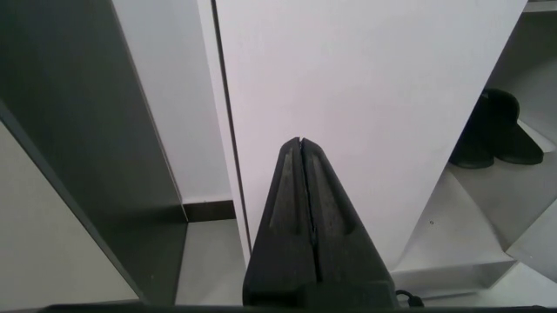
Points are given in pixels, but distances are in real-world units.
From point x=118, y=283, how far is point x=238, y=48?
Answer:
0.445 m
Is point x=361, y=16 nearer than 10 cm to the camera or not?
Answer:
No
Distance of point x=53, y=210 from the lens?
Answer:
0.346 m
